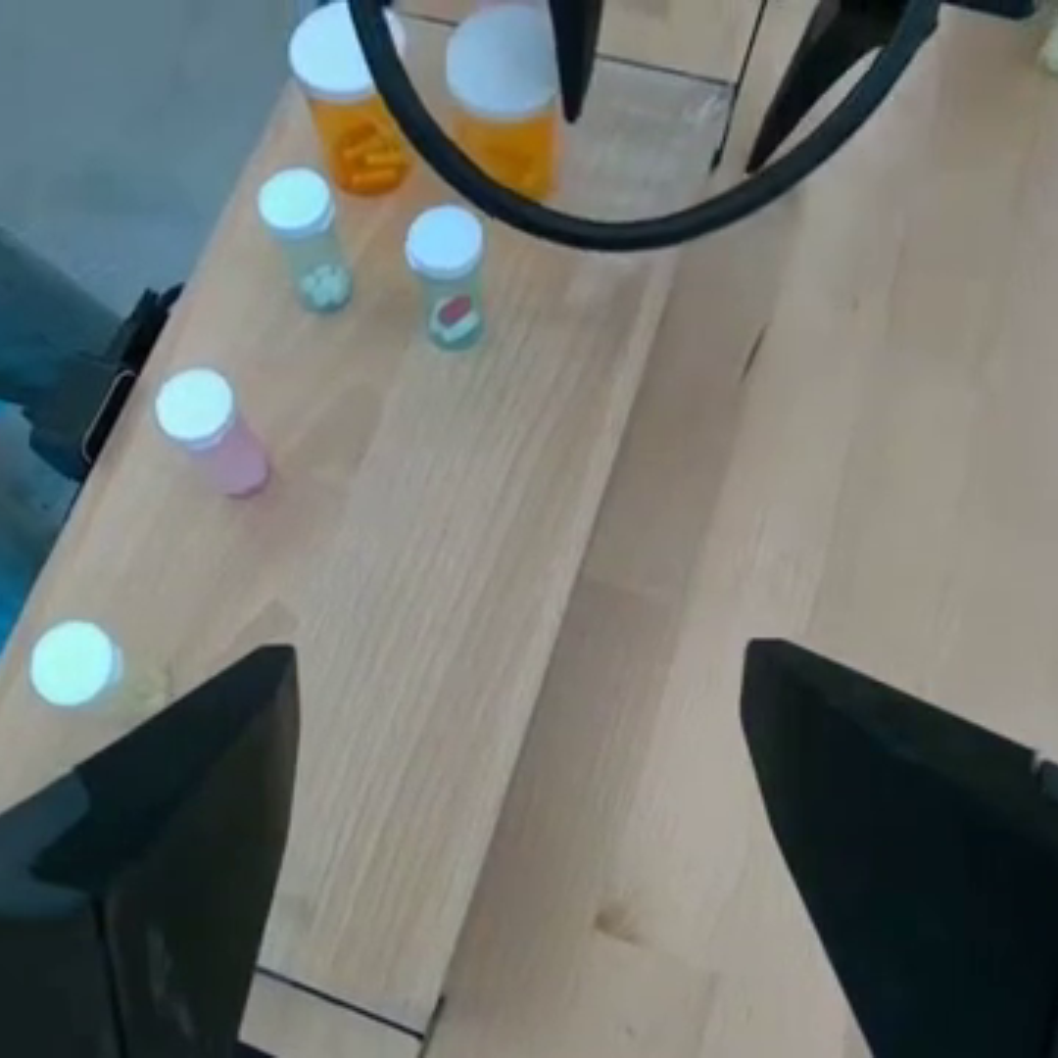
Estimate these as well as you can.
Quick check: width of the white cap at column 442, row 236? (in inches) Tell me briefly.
1.0 inches

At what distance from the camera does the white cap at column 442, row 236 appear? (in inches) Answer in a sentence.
The white cap at column 442, row 236 sits about 13.2 inches away.

